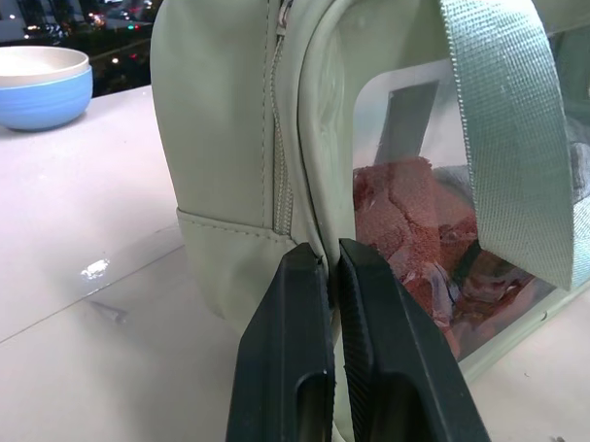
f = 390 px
Depth to pixel x=516, y=51, please. Measure in cm. A rough figure will do.

9 cm

Determine whether pixel x=245, y=360 or pixel x=163, y=354 is closer to the camera.

pixel x=245, y=360

How far away from the viewer does pixel x=485, y=119 sit (cm)? A rough figure will do.

10 cm

Estimate the distance from the camera to pixel x=92, y=300. Measure in cm. A rough figure will do.

21 cm

Which is closer: pixel x=479, y=52, pixel x=43, y=434?

pixel x=479, y=52

